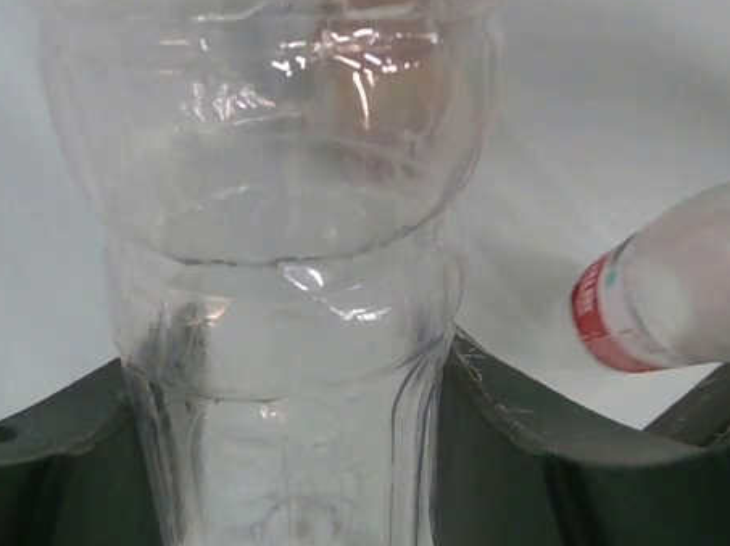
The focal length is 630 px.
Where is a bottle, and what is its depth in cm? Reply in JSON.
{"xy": [724, 279], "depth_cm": 20.5}
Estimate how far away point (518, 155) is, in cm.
40.5
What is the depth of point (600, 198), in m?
0.39
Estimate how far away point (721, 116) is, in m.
0.40
